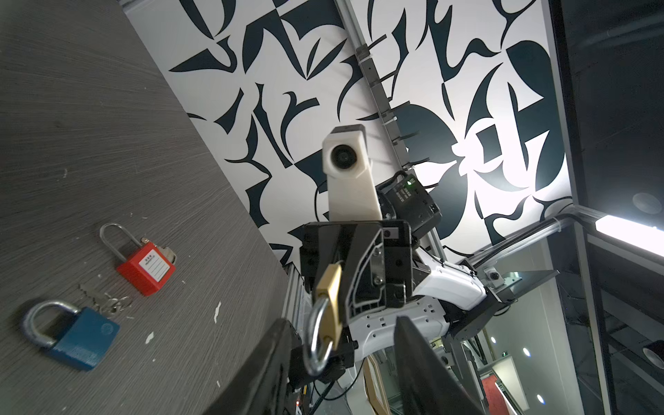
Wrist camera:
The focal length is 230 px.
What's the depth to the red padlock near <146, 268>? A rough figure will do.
Its depth is about 27 cm.
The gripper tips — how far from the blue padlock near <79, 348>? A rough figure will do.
Something like 25 cm.
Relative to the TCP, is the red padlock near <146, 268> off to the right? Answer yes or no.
no
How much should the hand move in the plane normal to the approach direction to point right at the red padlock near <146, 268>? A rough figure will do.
It's 22 cm to the left and 10 cm down in the gripper's frame.
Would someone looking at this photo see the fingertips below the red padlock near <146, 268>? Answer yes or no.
Yes.
